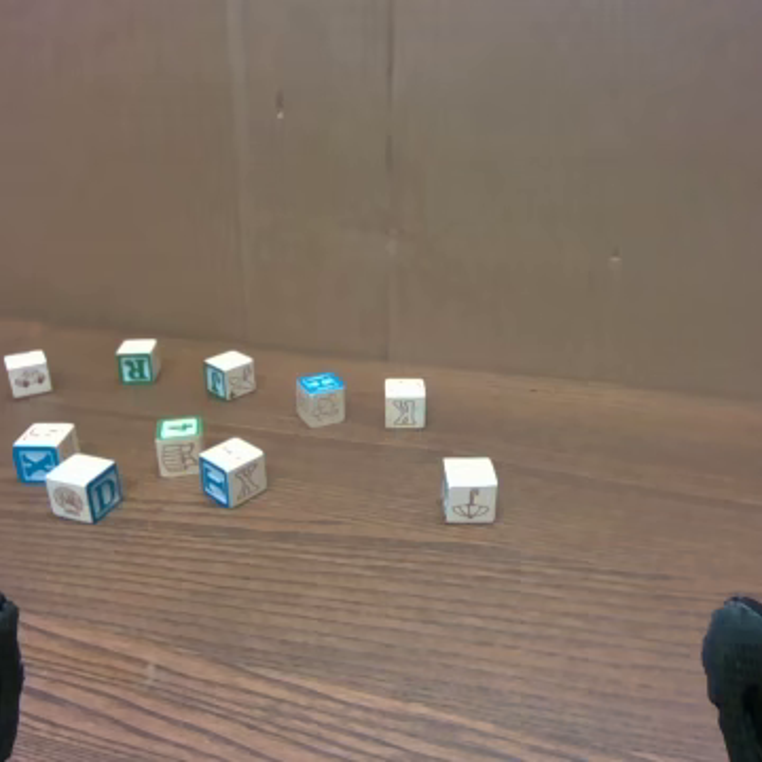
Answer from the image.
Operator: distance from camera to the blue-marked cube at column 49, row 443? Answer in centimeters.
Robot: 45.5 cm
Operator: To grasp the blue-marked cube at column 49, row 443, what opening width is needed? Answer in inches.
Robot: 1.5 in
